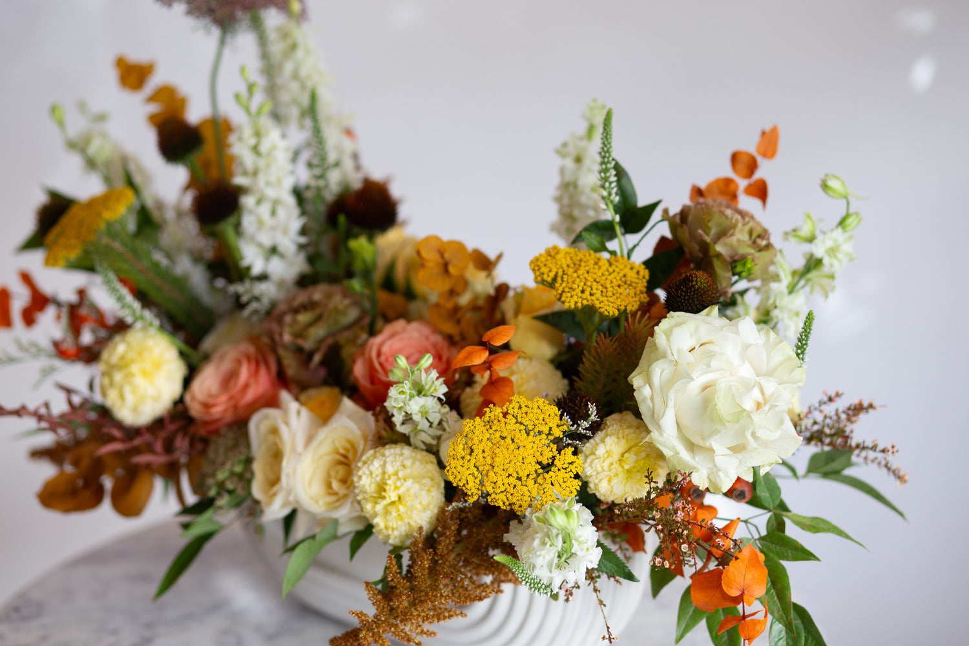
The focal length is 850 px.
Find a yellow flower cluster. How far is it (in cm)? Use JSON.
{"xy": [515, 456], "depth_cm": 45.5}
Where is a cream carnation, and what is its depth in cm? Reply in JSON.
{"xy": [718, 396], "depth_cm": 42.6}
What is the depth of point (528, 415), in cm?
46.2
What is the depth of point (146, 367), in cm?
64.4
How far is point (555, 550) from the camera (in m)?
0.440
